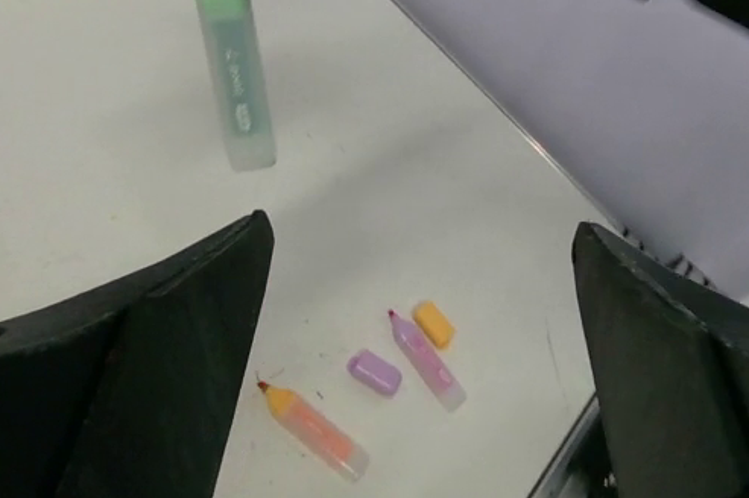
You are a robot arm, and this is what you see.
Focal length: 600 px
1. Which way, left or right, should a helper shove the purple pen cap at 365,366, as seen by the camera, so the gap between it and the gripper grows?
left
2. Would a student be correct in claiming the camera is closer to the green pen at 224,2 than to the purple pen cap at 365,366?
yes
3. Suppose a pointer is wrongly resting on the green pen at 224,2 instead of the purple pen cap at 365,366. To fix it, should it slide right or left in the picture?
right
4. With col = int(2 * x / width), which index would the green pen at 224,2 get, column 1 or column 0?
column 0
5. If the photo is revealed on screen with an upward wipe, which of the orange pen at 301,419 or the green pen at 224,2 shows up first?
the orange pen
